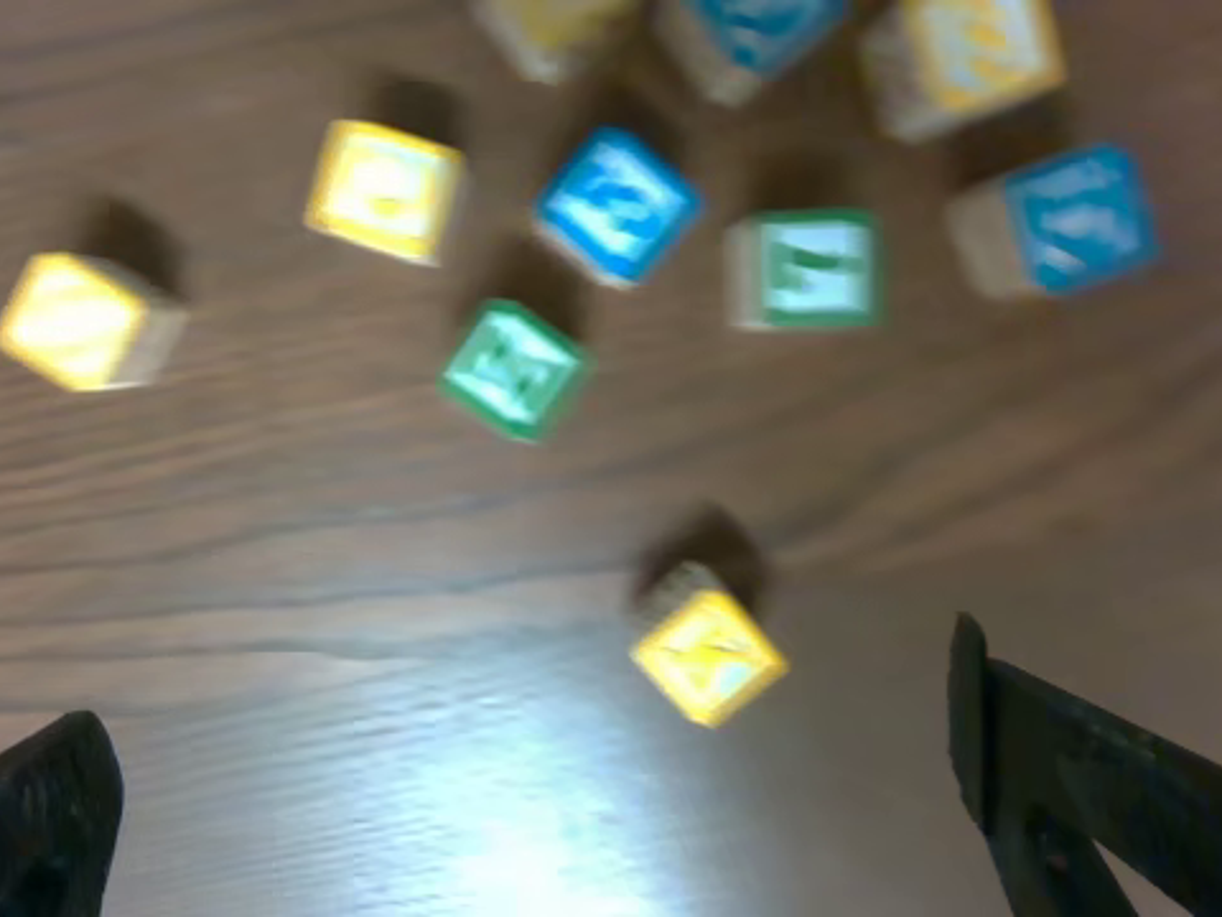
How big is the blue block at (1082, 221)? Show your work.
Actual size ~ 3.5 cm
Opposite edges: (1061, 157), (1103, 282)
Size in the image = sqrt((1103 - 1061)**2 + (282 - 157)**2) = 132 px
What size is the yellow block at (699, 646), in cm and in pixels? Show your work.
Actual size ~ 3.4 cm
Opposite edges: (671, 614), (747, 700)
Size in the image = sqrt((747 - 671)**2 + (700 - 614)**2) = 115 px
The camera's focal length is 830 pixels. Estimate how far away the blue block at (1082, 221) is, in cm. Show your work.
Depth = focal length * actual size / size in the image = 830 * 3.5 / 132 = 22.0 cm
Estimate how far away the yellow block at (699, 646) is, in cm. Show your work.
Depth = focal length * actual size / size in the image = 830 * 3.4 / 115 = 24.5 cm
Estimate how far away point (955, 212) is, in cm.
24.5
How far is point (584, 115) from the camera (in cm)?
24.8
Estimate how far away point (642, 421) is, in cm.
25.9
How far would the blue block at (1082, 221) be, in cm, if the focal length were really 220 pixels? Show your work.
Depth = focal length * actual size / size in the image = 220 * 3.5 / 132 = 5.8 cm
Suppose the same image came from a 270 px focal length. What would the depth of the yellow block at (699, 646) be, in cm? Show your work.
Depth = focal length * actual size / size in the image = 270 * 3.4 / 115 = 8.0 cm
